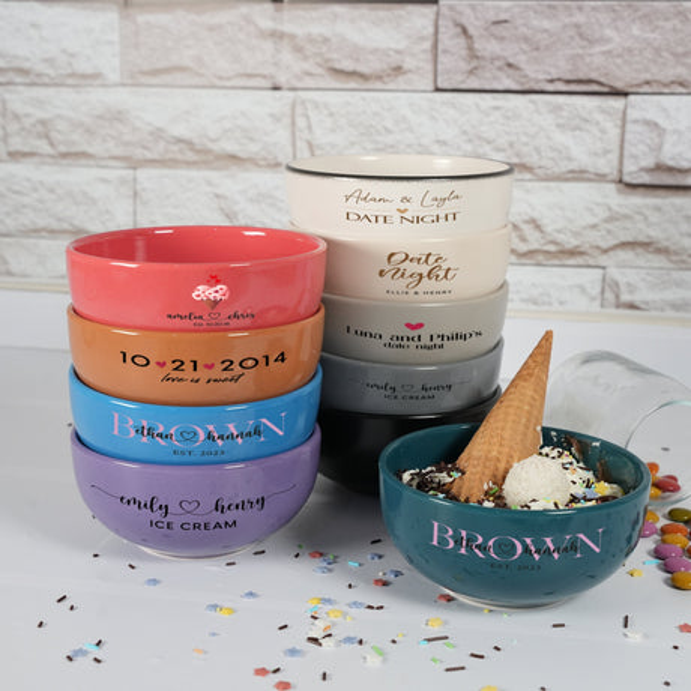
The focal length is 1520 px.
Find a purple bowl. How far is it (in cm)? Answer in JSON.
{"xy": [196, 499], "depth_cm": 84.7}
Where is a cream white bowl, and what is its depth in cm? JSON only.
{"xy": [398, 194], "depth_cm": 90.2}
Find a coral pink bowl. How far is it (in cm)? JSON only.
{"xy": [196, 277], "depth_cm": 81.1}
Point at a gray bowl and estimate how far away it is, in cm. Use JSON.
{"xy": [413, 328], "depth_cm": 92.6}
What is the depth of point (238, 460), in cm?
85.2
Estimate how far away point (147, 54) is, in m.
1.309
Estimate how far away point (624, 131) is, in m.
1.258
